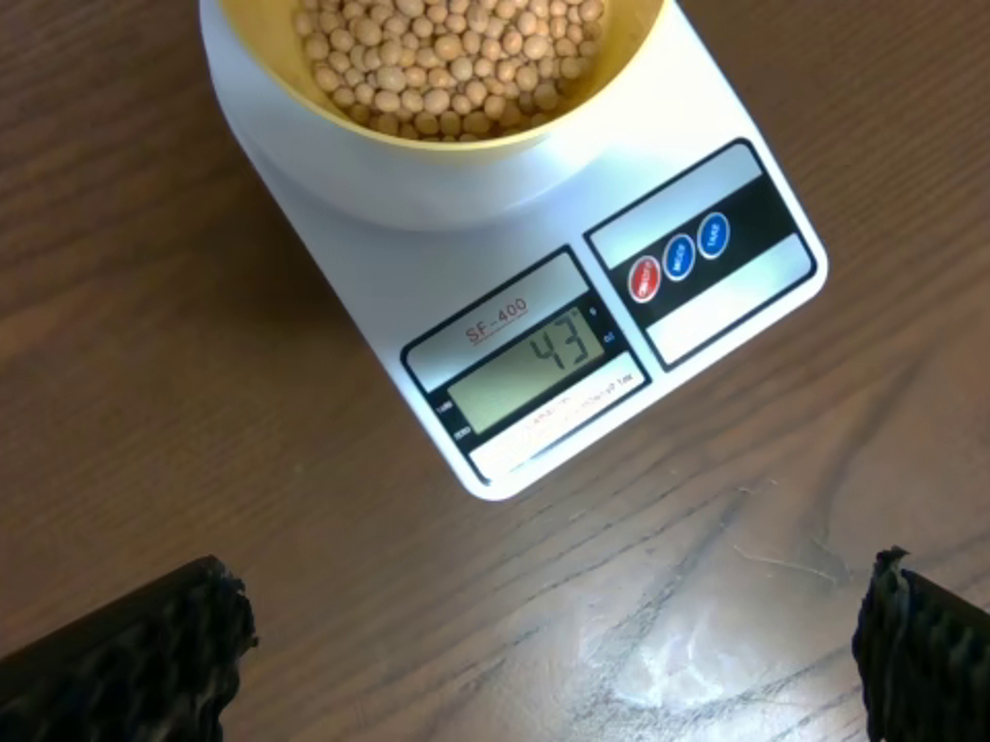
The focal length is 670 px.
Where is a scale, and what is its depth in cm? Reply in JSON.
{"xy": [545, 310], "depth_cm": 22.5}
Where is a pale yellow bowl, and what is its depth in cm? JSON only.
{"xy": [279, 42], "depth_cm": 17.9}
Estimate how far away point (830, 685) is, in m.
0.250
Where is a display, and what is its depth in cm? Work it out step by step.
Pixel: (526, 369)
Opposite edges: (462, 411), (589, 329)
Span in pixels = sqrt((589 - 462)^2 + (411 - 329)^2) = 151 px
Actual span ≈ 5.0 cm
Distance = focal length * actual span / span in pixels = 670 * 5.0 / 151 = 22.2 cm
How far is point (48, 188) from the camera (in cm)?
23.4
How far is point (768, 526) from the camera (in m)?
0.250
